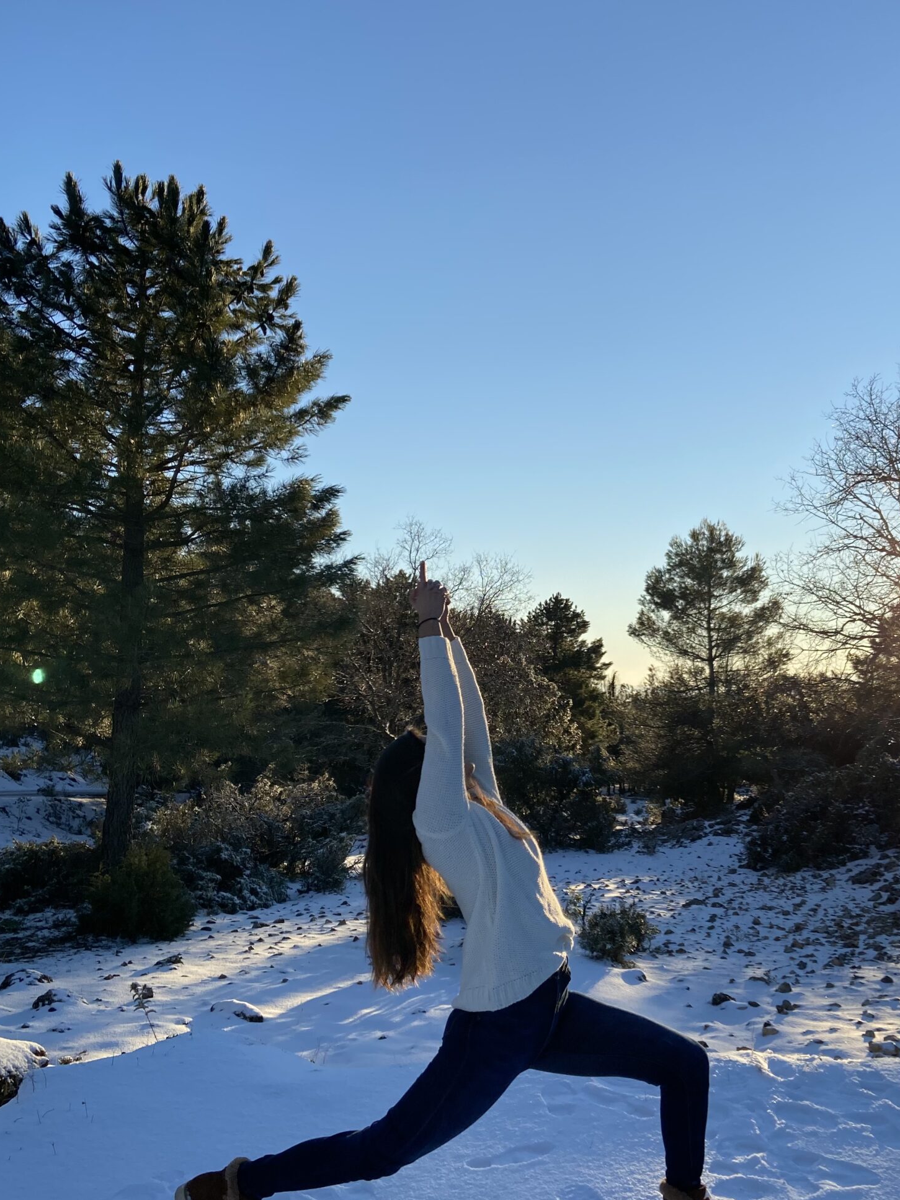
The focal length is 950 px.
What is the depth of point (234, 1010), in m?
6.227
